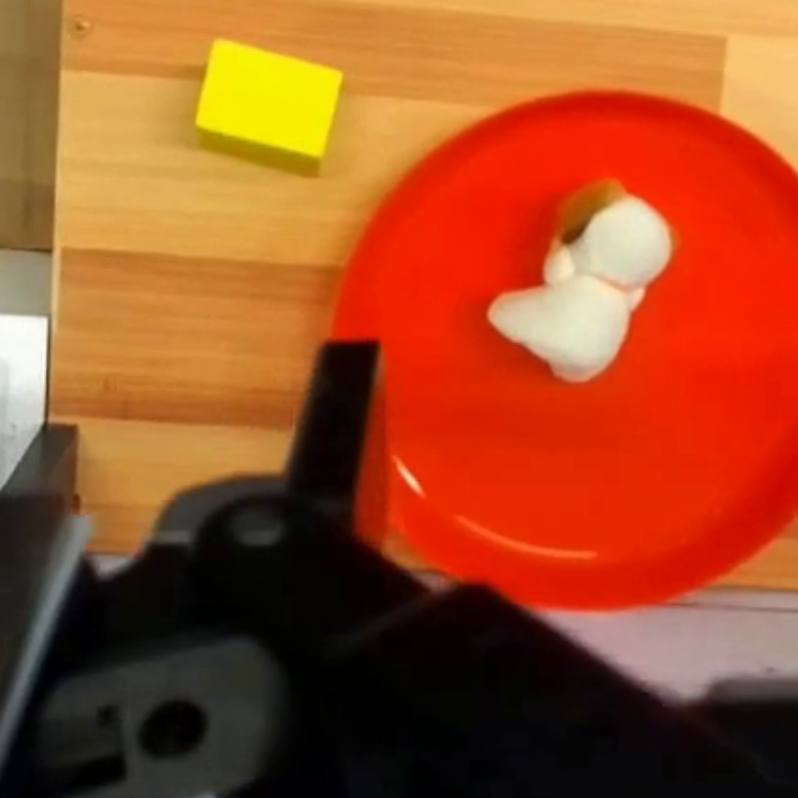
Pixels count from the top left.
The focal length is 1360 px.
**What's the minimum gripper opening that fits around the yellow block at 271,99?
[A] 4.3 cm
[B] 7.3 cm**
A

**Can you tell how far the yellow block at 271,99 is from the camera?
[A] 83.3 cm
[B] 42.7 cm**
B

